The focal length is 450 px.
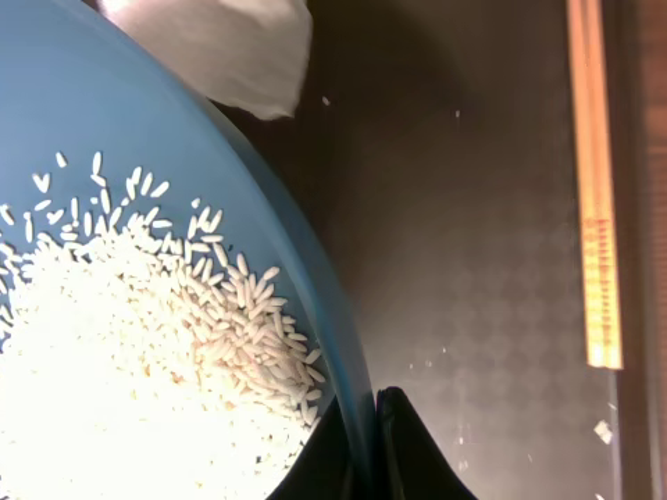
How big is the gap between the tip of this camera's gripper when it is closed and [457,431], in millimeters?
155

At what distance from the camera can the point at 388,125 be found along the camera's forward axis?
0.767 feet

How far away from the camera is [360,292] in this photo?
23.5 centimetres

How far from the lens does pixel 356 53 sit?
23.7 cm

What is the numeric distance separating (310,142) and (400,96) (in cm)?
5.3

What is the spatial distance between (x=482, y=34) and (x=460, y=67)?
2.1cm

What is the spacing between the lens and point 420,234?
23.1 centimetres

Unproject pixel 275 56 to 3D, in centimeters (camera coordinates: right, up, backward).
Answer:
(-3.0, 10.4, -24.4)

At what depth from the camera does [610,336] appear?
21.4 centimetres

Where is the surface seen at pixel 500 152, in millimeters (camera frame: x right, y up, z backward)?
(86, 50, -225)

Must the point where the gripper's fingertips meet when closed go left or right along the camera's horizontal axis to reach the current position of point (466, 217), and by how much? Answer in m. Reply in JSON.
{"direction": "right", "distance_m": 0.062}

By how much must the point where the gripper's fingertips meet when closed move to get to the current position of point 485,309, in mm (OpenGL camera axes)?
(72, 4, -130)

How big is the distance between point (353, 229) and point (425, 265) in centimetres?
4.2

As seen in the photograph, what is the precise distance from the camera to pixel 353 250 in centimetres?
23.6

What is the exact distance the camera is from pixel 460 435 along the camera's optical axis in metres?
0.226

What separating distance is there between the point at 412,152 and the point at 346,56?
0.203 feet

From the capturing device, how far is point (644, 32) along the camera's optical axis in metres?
0.217

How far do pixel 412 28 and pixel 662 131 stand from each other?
0.138m

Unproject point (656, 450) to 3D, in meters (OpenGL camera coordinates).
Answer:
(0.163, -0.101, -0.214)

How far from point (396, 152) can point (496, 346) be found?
112 millimetres

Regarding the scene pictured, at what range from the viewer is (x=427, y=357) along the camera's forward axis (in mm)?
229

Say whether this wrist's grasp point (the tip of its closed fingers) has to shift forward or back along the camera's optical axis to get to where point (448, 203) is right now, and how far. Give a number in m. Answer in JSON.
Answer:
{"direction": "forward", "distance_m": 0.134}
